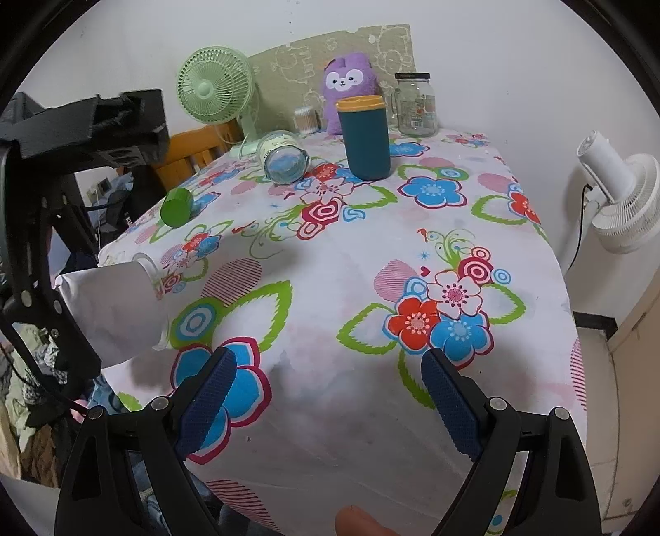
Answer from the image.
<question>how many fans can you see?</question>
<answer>Two.</answer>
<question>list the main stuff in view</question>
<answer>A floral tablecloth, two fans, a plush toy, a tumbler, jars, a green cup-like item, a wooden chair, a pile of clothes and black gripper parts.</answer>
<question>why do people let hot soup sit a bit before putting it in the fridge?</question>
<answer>So it doesn't warm up the fridge and the other food in it.</answer>
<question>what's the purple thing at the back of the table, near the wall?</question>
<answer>It's a plush toy with a white face.</answer>
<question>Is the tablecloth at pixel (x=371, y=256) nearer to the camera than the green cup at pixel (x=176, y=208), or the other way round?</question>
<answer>Of the green cup at pixel (x=176, y=208) and the tablecloth at pixel (x=371, y=256), nearest the camera position is the tablecloth.</answer>
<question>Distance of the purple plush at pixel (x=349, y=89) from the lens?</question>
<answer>The camera sees the purple plush at pixel (x=349, y=89) at a depth of 0.44 meters.</answer>
